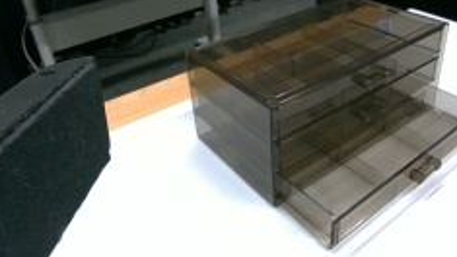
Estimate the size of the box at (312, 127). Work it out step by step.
True size ≈ 24.2 cm
Edge pixels: (227, 164), (438, 73)
Size in the image = √((438 − 227)² + (164 − 73)²) = 230 px
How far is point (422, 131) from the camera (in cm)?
44.4
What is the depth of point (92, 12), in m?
1.70
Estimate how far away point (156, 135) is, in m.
0.46
